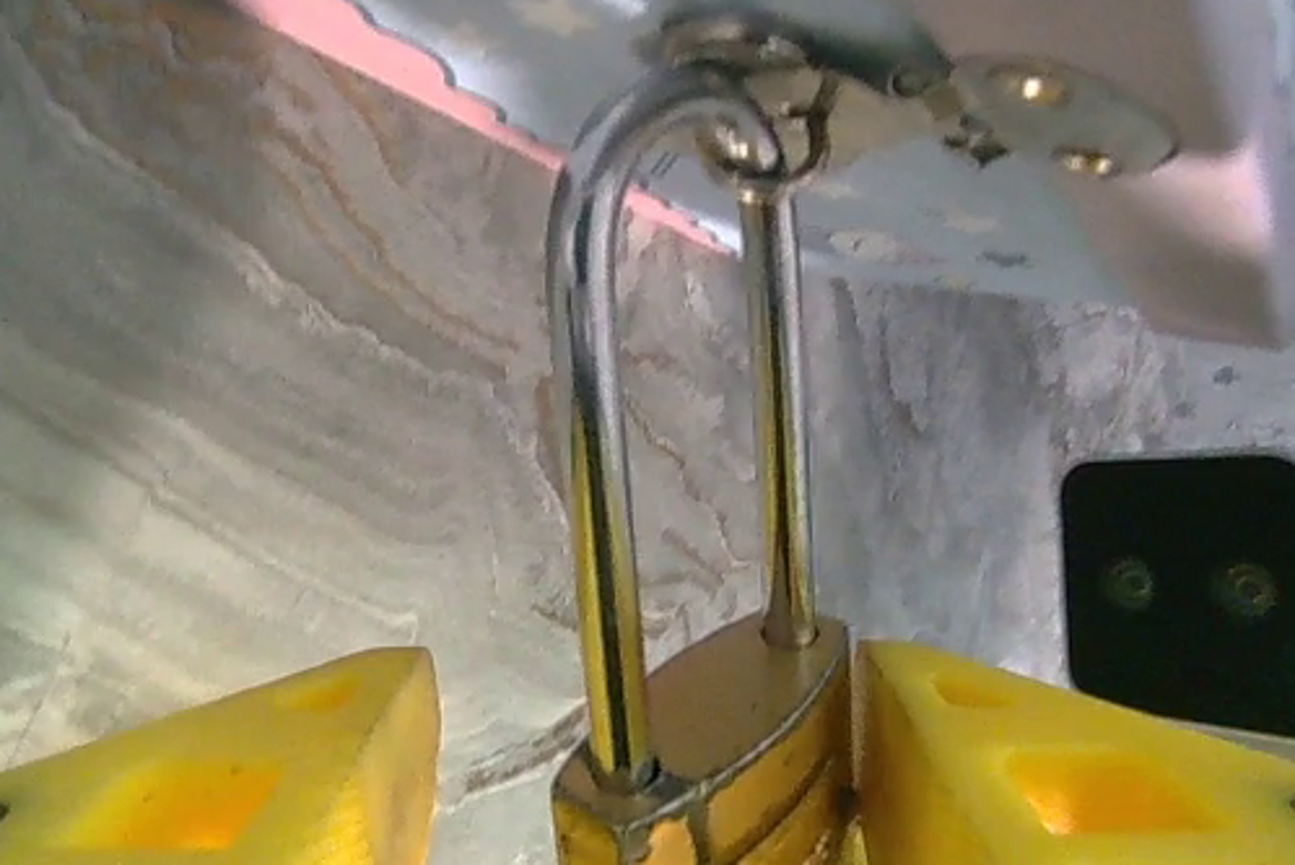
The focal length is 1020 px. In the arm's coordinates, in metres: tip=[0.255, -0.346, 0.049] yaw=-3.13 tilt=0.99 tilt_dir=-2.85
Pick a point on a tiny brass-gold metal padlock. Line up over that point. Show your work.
Tiny brass-gold metal padlock: pixel (701, 796)
Spot straight below the gripper: (639, 699)
Gap right in the picture ≈ -0.016 m (as if seen from straight overhead; perspective puts the point's pixel right of the landing spot)
Gap up in the picture ≈ 0.006 m (as if seen from straight overhead; perspective puts the point's pixel below the landing spot)
Picture right, in the arm's axes = (cos(yaw), sin(yaw)) = (cos(-3.13), sin(-3.13)) = (-1.000, -0.012)
Picture up, in the arm's axes = (-sin(yaw), cos(yaw)) = (0.012, -1.000)
Move = gap right × picture right + gap up × picture up = -0.016 × (-1.000, -0.012) + 0.006 × (0.012, -1.000) = (0.016, -0.006) m
Target = tip + move = (0.255, -0.346) + (0.016, -0.006) = (0.271, -0.352) m
Distance to move = √(0.016² + (-0.006)²) = 0.017 m
Lined up to begin with (within 0.02 m)? 0.017 < 0.02, so yes
